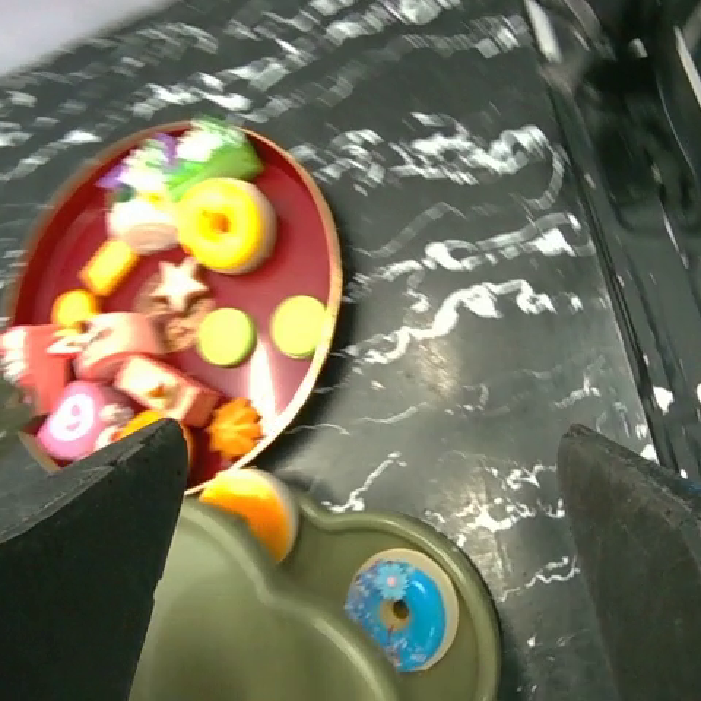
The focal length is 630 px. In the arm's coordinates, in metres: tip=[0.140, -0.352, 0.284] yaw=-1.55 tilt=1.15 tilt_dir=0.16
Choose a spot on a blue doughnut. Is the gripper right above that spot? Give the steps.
Blue doughnut: pixel (400, 611)
Spot straight below the gripper: (504, 485)
Gap right in the picture ≈ -0.063 m
Gap up in the picture ≈ -0.074 m
Picture right, in the arm's axes = (cos(yaw), sin(yaw)) = (cos(-1.55), sin(-1.55)) = (0.021, -1.000)
Picture up, in the arm's axes = (-sin(yaw), cos(yaw)) = (1.000, 0.021)
Move = gap right × picture right + gap up × picture up = -0.063 × (0.021, -1.000) + (-0.074) × (1.000, 0.021) = (-0.075, 0.061) m
Target = tip + move = (0.140, -0.352) + (-0.075, 0.061) = (0.065, -0.291) m
Distance to move = √((-0.075)² + 0.061²) = 0.097 m
Lined up (within 0.02 m)? 0.097 ≥ 0.02, so no
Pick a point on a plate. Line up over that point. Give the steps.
Plate: pixel (313, 249)
Spot straight below the gripper: (504, 485)
Gap right in the picture ≈ -0.133 m
Gap up in the picture ≈ 0.177 m
Picture right, in the arm's axes = (cos(yaw), sin(yaw)) = (cos(-1.55), sin(-1.55)) = (0.021, -1.000)
Picture up, in the arm's axes = (-sin(yaw), cos(yaw)) = (1.000, 0.021)
Move = gap right × picture right + gap up × picture up = -0.133 × (0.021, -1.000) + 0.177 × (1.000, 0.021) = (0.174, 0.137) m
Target = tip + move = (0.140, -0.352) + (0.174, 0.137) = (0.314, -0.215) m
Distance to move = √(0.174² + 0.137²) = 0.221 m
Lined up before moving (within 0.02 m)? 0.221 ≥ 0.02, so no
